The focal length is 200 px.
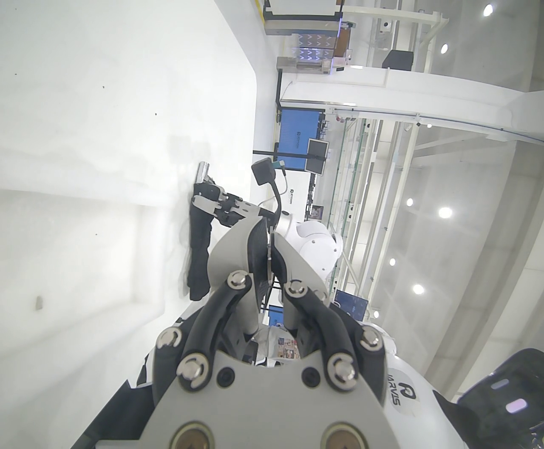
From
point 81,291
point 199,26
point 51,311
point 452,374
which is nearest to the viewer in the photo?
point 51,311

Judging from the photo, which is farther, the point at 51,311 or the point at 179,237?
the point at 179,237

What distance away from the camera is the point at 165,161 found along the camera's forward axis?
0.985 ft

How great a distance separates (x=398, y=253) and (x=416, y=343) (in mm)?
2131

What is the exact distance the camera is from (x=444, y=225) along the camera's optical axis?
4.028 meters

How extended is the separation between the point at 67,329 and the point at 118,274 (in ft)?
0.226

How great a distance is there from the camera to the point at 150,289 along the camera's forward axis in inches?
9.98

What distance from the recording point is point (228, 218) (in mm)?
362

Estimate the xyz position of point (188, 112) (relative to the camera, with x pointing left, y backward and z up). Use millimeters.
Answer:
(137, -337, 206)

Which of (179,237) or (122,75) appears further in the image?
(179,237)

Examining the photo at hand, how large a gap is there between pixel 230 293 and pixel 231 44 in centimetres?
59.6

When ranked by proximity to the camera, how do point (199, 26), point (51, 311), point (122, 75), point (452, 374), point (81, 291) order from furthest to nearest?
point (452, 374), point (199, 26), point (122, 75), point (81, 291), point (51, 311)

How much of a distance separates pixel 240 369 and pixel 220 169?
0.504 m

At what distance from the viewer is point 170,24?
257mm

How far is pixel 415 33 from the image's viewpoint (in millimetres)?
3429

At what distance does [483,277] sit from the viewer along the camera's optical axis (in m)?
3.488

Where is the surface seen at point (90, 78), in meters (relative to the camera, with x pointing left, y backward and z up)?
(0.167, -0.174, 0.145)

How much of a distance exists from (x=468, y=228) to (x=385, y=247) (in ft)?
5.832

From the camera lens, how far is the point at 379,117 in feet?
11.763

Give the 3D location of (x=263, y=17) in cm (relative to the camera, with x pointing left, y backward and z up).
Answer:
(7.5, -258.6, 295.8)

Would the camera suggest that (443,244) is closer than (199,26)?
No

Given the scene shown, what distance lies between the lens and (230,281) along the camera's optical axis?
0.091 meters

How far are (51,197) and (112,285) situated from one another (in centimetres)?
11.1
